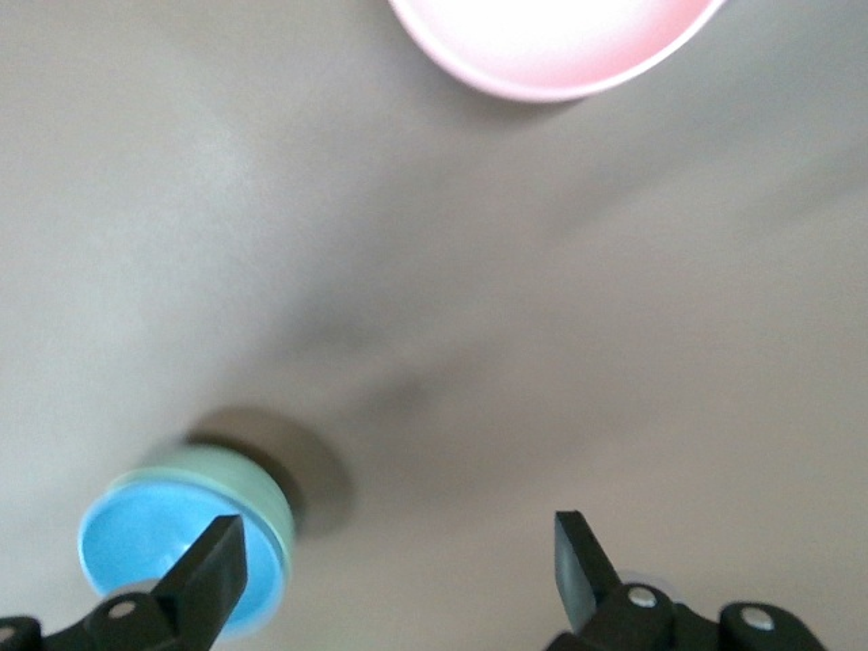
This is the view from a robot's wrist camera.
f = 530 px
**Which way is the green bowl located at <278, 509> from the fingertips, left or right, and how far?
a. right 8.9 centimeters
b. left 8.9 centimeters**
b

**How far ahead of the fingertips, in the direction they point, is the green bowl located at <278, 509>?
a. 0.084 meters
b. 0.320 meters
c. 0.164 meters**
c

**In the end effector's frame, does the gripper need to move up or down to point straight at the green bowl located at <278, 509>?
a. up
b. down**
b

